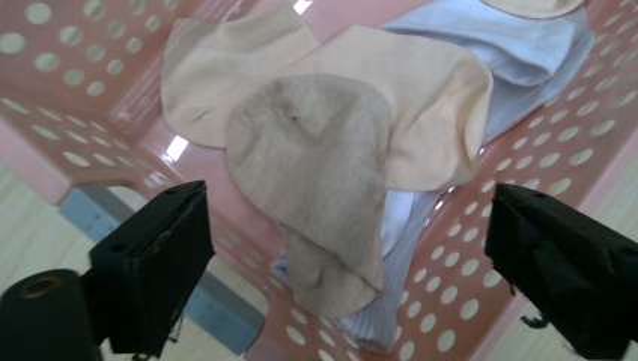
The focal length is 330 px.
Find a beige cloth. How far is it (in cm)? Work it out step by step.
Location: (309, 131)
Edges: (302, 305), (310, 75)
Size in pixels = sqrt((310 - 302)^2 + (305 - 75)^2) = 230 px
Actual size: about 11.4 cm
Distance from the camera = focal length * actual size / size in pixels = 330 * 11.4 / 230 = 16.4 cm
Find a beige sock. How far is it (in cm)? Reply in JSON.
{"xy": [220, 56], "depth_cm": 18.5}
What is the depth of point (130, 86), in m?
0.185
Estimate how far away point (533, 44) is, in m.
0.167
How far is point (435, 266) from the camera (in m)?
0.168
